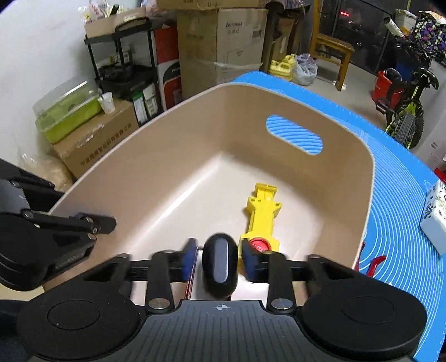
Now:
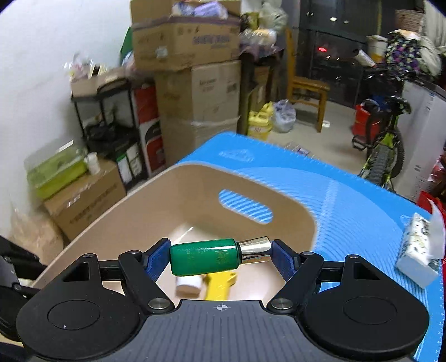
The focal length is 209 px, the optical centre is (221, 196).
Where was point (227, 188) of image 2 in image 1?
[277, 113]
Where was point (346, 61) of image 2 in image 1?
[368, 29]
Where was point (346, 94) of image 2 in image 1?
[367, 59]
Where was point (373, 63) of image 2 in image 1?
[402, 35]
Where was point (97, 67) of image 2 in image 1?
[116, 6]
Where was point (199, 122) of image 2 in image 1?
[222, 64]
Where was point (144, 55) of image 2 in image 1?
out of view
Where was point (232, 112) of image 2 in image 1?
[256, 57]
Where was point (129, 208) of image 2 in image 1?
[172, 123]
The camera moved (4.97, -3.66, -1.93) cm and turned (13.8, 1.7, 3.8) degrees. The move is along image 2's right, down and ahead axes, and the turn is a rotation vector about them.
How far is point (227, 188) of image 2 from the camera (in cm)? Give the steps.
Same point in image 1: (277, 113)
Lens distortion: too large to triangulate
Depth: about 27.7 cm
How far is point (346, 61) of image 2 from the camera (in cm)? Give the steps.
Same point in image 1: (368, 29)
Lens distortion: too large to triangulate
Depth: about 203.5 cm
